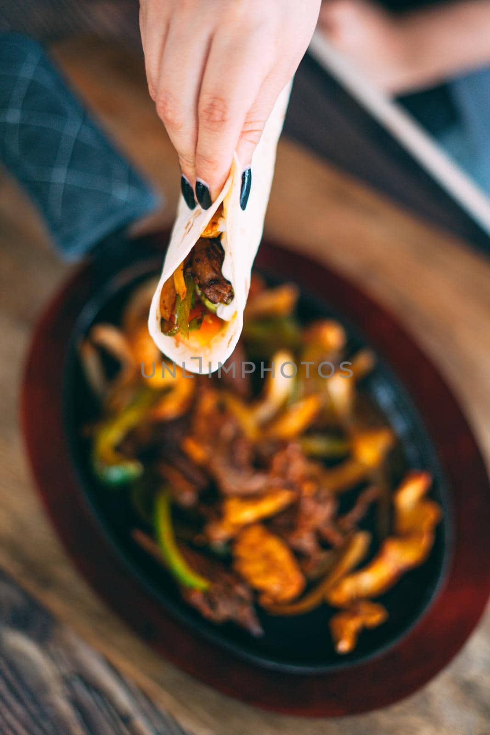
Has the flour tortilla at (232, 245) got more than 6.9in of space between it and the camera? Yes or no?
yes

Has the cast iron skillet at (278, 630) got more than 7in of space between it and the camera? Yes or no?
yes

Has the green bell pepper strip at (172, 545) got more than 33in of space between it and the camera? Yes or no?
no

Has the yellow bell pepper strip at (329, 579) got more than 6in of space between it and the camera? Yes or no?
yes

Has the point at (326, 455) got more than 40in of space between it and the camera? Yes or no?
no

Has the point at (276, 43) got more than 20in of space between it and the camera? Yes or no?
no

